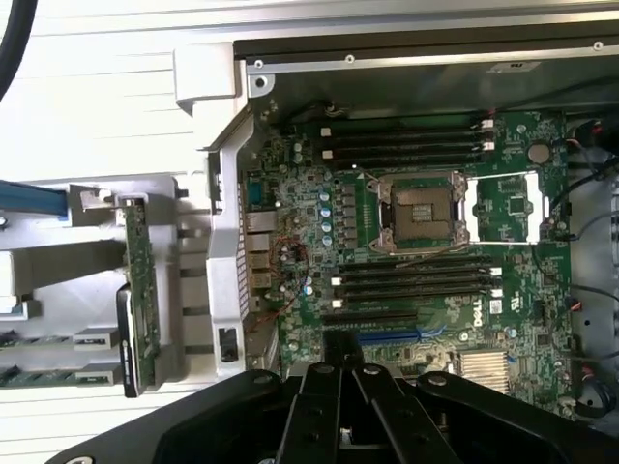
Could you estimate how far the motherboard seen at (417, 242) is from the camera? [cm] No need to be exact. Around 36 cm.
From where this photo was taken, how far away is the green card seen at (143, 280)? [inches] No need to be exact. Around 13 in.
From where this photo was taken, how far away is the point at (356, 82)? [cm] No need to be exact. Around 25 cm.
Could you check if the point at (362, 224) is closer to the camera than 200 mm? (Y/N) N.
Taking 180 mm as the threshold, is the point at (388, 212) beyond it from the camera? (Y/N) Y.
